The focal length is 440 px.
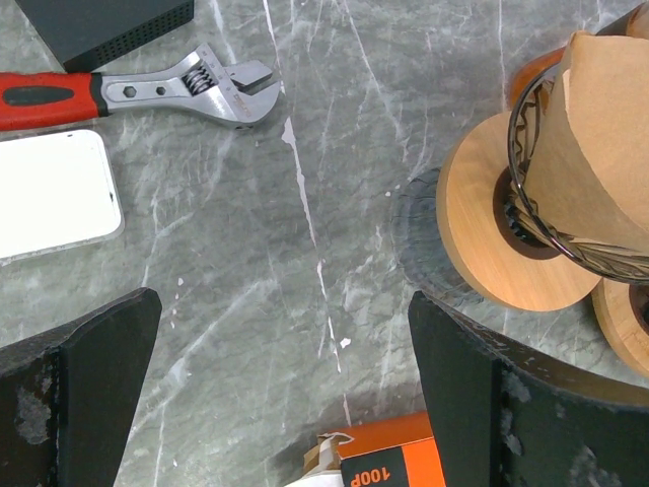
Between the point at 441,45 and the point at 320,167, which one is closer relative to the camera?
the point at 320,167

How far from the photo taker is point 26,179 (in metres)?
0.256

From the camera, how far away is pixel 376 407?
33.2cm

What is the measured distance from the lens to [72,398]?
9.0 centimetres

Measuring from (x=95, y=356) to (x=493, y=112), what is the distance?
0.389 meters

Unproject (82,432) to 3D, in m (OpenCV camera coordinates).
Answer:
(-0.055, 0.043, 0.095)

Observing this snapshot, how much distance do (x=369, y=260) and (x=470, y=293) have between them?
0.079 meters

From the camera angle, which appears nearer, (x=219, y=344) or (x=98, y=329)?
(x=98, y=329)

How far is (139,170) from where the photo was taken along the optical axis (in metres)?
0.299

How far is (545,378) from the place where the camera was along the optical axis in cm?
7.7

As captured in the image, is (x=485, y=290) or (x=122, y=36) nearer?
(x=485, y=290)

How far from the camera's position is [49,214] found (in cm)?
25.8

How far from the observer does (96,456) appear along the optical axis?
10.2cm

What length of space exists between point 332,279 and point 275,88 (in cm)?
14.8

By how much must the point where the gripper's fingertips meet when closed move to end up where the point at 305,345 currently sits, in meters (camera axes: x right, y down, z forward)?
(0.000, 0.056, 0.172)

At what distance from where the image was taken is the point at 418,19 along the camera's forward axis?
15.17 inches

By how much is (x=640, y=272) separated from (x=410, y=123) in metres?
0.223

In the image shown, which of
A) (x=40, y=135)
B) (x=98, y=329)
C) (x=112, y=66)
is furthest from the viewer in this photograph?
(x=112, y=66)

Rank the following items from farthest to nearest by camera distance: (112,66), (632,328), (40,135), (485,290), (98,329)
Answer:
(632,328)
(112,66)
(40,135)
(485,290)
(98,329)

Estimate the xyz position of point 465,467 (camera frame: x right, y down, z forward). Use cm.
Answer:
(3.2, 5.1, 10.0)

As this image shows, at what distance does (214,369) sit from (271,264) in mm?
84

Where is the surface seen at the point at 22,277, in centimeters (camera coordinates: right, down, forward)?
(-19.4, 2.2, 26.8)

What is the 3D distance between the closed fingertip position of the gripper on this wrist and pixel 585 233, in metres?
0.130

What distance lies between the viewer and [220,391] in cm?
29.8

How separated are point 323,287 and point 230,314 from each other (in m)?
0.072

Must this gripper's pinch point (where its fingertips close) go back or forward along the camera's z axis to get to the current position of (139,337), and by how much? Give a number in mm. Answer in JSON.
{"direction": "back", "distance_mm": 20}

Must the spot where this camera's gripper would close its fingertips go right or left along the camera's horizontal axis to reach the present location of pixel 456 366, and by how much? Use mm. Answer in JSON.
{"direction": "right", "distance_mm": 46}
